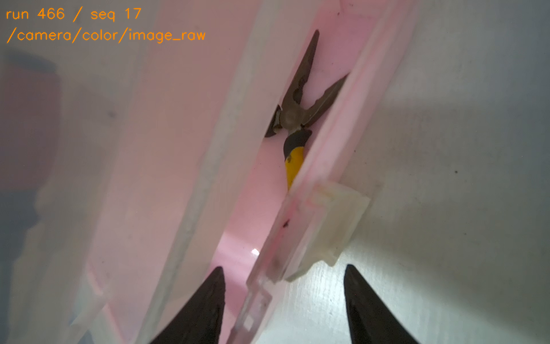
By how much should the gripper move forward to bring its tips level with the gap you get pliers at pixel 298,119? 0.078 m
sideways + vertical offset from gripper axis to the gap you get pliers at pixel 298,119 Right by 0.014 m, then up by 0.056 m
